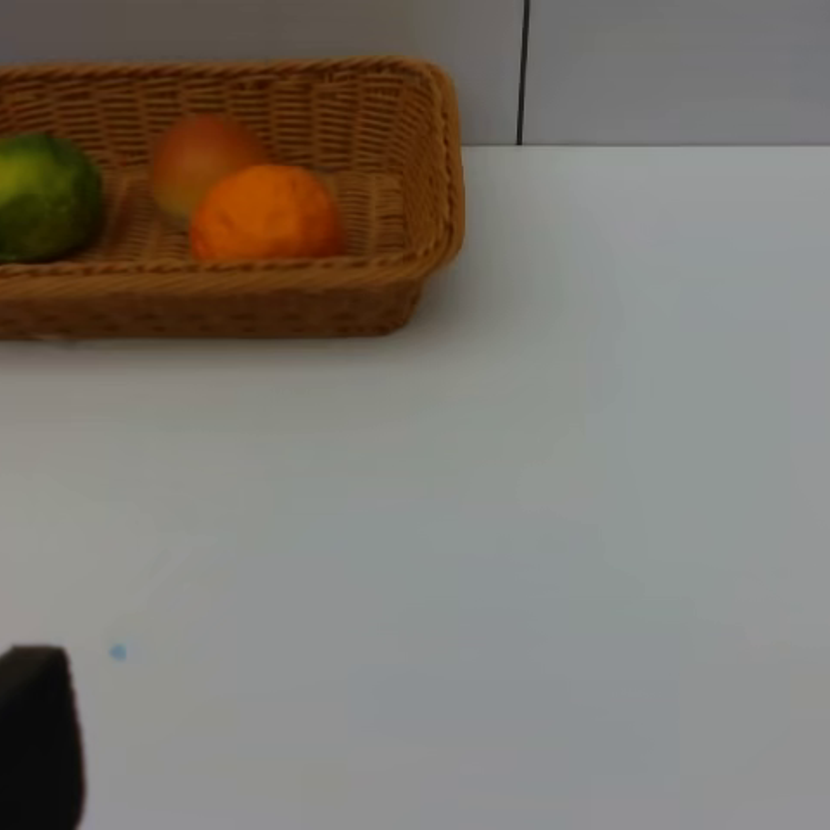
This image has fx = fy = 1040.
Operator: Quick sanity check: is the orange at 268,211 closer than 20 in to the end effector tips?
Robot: Yes
